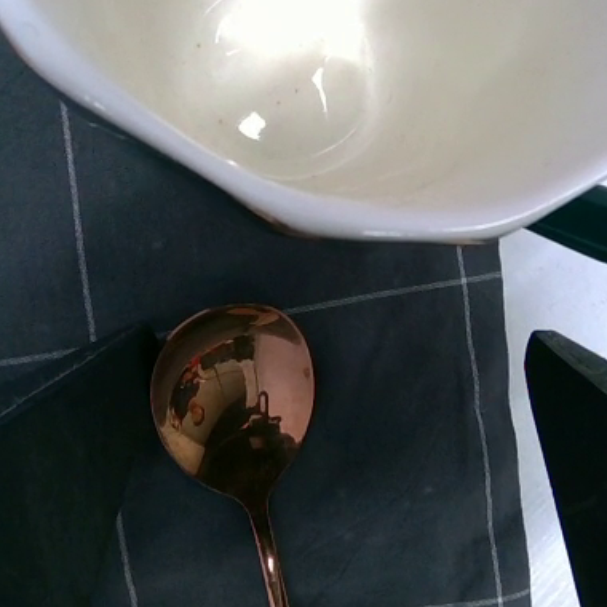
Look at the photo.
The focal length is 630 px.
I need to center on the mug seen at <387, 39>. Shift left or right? Confirmed: right.
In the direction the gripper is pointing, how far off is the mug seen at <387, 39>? About 64 mm.
